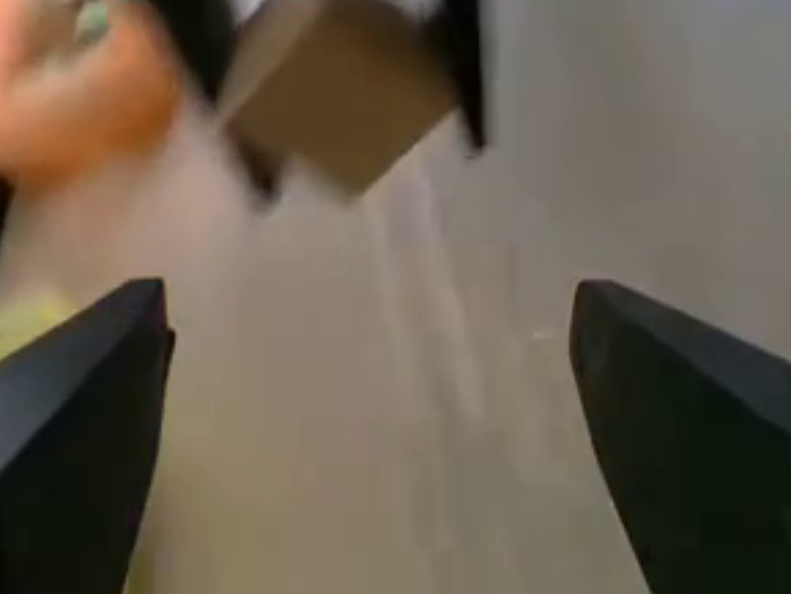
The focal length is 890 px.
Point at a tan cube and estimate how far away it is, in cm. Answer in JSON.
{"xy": [335, 86], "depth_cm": 15.8}
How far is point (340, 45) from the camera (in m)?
0.154
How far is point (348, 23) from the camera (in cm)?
15.5
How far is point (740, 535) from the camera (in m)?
0.073
